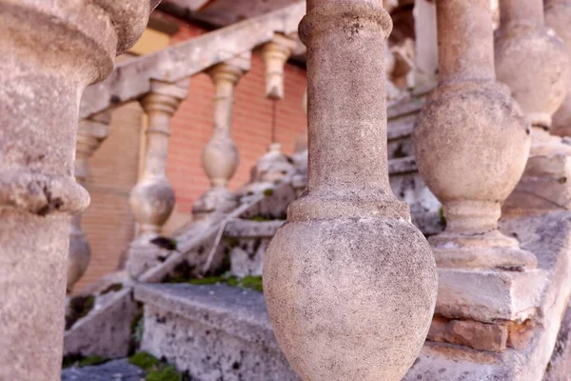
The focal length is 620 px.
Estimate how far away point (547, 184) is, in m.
1.452
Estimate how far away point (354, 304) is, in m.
1.024
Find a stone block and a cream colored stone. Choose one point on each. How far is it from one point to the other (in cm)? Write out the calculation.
Stone block: at (488, 293), depth ≈ 122.5 cm
Cream colored stone: at (154, 173), depth ≈ 202.5 cm
Gap across the image ≈ 86.2 cm
Depth gap = 202.5 − 122.5 = 80.0 cm
Distance = √(gap across the image² + depth gap²) = √(86.2² + 80.0²) = 117.6 cm
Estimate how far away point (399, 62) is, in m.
2.980
